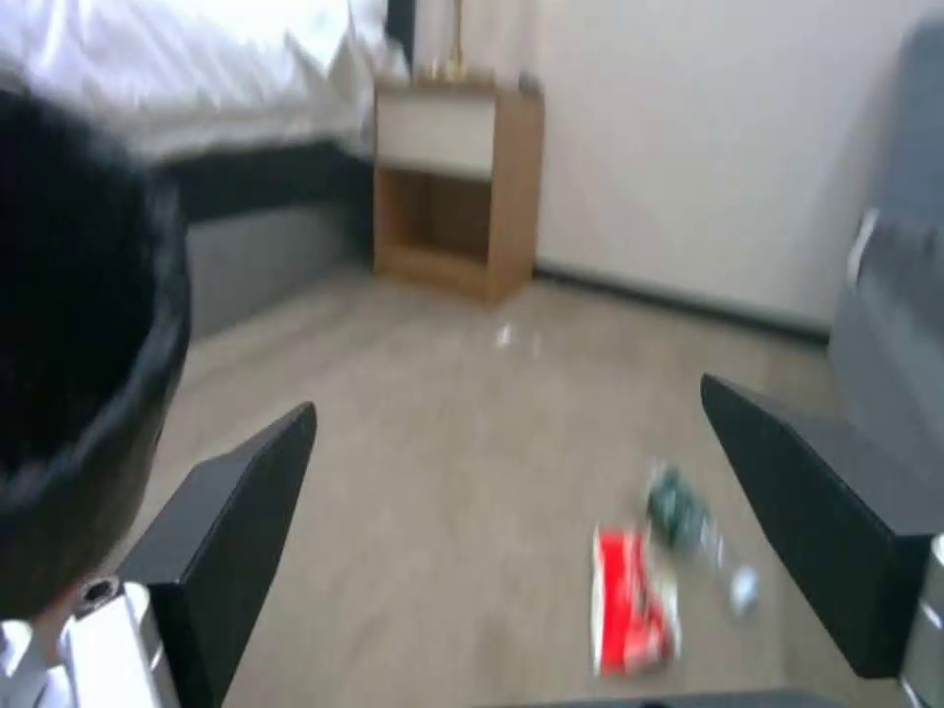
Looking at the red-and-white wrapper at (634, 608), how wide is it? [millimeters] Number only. 100
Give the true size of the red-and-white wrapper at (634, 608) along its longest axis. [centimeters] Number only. 15.5
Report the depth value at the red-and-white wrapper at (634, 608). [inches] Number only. 20.9
